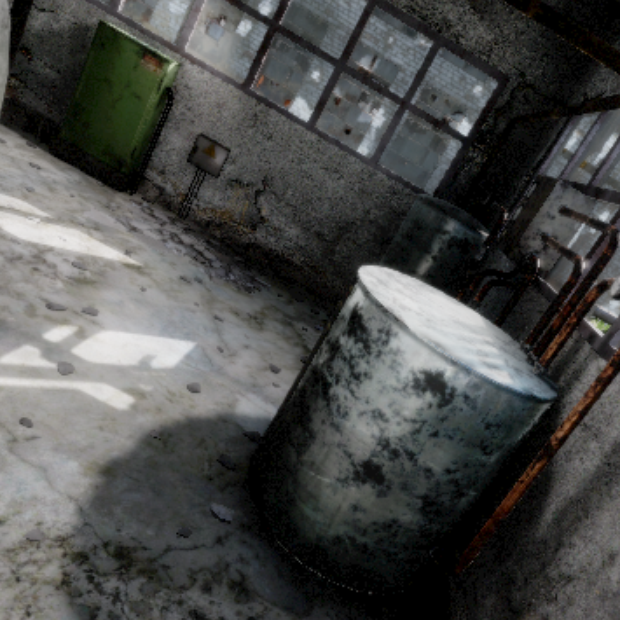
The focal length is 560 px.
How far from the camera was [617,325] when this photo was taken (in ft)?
13.9

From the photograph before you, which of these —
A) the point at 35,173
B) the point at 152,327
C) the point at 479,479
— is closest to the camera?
the point at 479,479

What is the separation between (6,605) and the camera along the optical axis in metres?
3.30

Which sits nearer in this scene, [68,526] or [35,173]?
[68,526]

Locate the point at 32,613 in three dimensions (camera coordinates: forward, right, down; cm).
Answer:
(332, -155, 173)

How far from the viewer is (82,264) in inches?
289

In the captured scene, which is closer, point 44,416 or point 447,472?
point 447,472

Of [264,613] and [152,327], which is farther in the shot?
[152,327]

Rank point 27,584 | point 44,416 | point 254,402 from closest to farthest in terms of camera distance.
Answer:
1. point 27,584
2. point 44,416
3. point 254,402

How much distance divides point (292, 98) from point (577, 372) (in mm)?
34454

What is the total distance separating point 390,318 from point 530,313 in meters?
2.66

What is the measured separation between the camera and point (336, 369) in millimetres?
4399

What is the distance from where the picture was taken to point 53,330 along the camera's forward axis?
5842 mm

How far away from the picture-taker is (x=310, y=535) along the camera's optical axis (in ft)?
14.7

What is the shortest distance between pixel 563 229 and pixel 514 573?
394 cm

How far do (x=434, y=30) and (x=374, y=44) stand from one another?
23.9m

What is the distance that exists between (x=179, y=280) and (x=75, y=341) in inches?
106

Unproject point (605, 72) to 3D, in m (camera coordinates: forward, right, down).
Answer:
(7.93, 4.40, -3.52)

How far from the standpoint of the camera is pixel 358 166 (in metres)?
10.3

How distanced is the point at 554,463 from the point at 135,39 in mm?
9452

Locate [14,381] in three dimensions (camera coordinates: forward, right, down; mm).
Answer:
(4948, -2433, 604)

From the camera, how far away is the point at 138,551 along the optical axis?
3.99 meters

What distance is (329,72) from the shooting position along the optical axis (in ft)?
105
